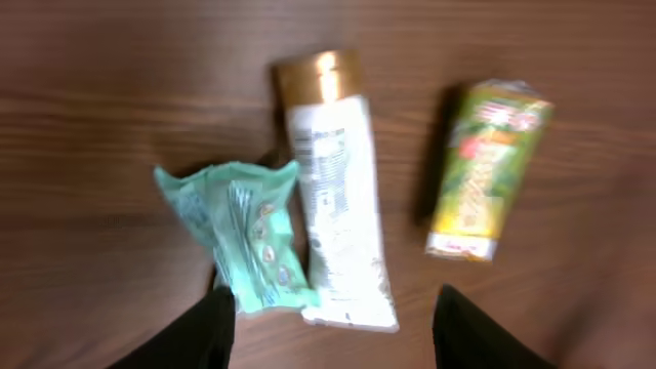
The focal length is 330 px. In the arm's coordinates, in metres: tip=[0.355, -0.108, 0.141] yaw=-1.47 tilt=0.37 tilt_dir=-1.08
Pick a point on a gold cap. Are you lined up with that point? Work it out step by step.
Gold cap: pixel (322, 79)
Going straight down, the gripper lands at: (256, 171)
Gap right in the picture ≈ 0.033 m
Gap up in the picture ≈ 0.060 m
Picture right, in the arm's axes = (cos(yaw), sin(yaw)) = (cos(-1.47), sin(-1.47)) = (0.101, -0.995)
Picture up, in the arm's axes = (-sin(yaw), cos(yaw)) = (0.995, 0.101)
Move = gap right × picture right + gap up × picture up = 0.033 × (0.101, -0.995) + 0.060 × (0.995, 0.101) = (0.063, -0.027) m
New position = tip + move = (0.355, -0.108) + (0.063, -0.027) = (0.418, -0.135) m
Distance to move = √(0.063² + (-0.027)²) = 0.069 m
Lined up (within 0.02 m)? 0.069 ≥ 0.02, so no
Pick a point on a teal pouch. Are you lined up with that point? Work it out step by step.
Teal pouch: pixel (244, 235)
Going straight down, the gripper lands at: (256, 171)
Gap right in the picture ≈ -0.015 m
Gap up in the picture ≈ -0.019 m
Picture right, in the arm's axes = (cos(yaw), sin(yaw)) = (cos(-1.47), sin(-1.47)) = (0.101, -0.995)
Picture up, in the arm's axes = (-sin(yaw), cos(yaw)) = (0.995, 0.101)
Move = gap right × picture right + gap up × picture up = -0.015 × (0.101, -0.995) + (-0.019) × (0.995, 0.101) = (-0.020, 0.013) m
New position = tip + move = (0.355, -0.108) + (-0.020, 0.013) = (0.335, -0.095) m
Distance to move = √((-0.020)² + 0.013²) = 0.024 m
Lined up (within 0.02 m)? 0.024 ≥ 0.02, so no
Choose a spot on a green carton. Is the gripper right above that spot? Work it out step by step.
Green carton: pixel (483, 168)
Going straight down, the gripper lands at: (256, 171)
Gap right in the picture ≈ 0.157 m
Gap up in the picture ≈ 0.000 m
Picture right, in the arm's axes = (cos(yaw), sin(yaw)) = (cos(-1.47), sin(-1.47)) = (0.101, -0.995)
Picture up, in the arm's axes = (-sin(yaw), cos(yaw)) = (0.995, 0.101)
Move = gap right × picture right + gap up × picture up = 0.157 × (0.101, -0.995) + 0.000 × (0.995, 0.101) = (0.016, -0.156) m
New position = tip + move = (0.355, -0.108) + (0.016, -0.156) = (0.371, -0.264) m
Distance to move = √(0.016² + (-0.156)²) = 0.157 m
Lined up (within 0.02 m)? 0.157 ≥ 0.02, so no
